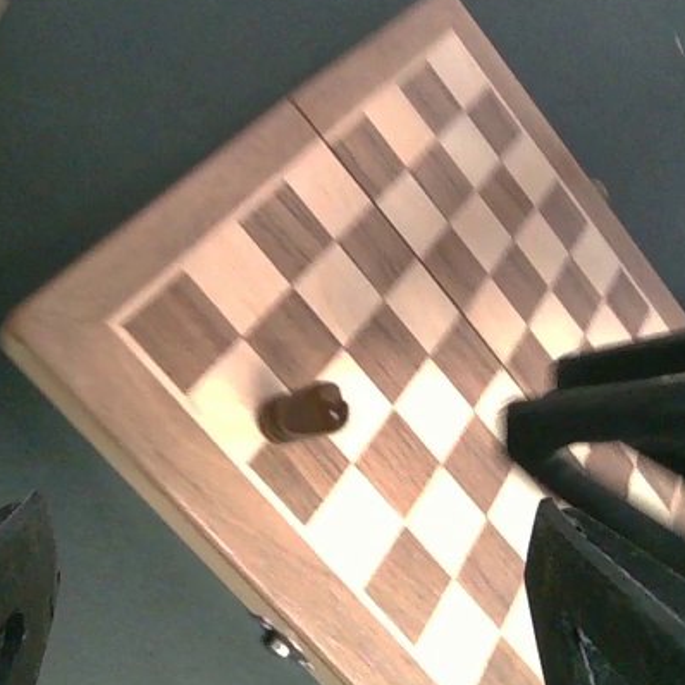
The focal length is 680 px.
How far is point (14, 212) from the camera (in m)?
0.229
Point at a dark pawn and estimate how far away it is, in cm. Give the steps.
Location: (312, 412)
Opposite edges: (294, 392), (311, 436)
Span in the image = √((311 − 294)² + (436 − 392)²) = 47 px
Actual span ≈ 1.4 cm
Depth = focal length × actual span ÷ span in the image = 680 × 1.4 ÷ 47 = 20.3 cm
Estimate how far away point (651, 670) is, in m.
0.063
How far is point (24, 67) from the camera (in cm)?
24.4
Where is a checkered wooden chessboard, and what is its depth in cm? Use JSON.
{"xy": [415, 262], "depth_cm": 28.5}
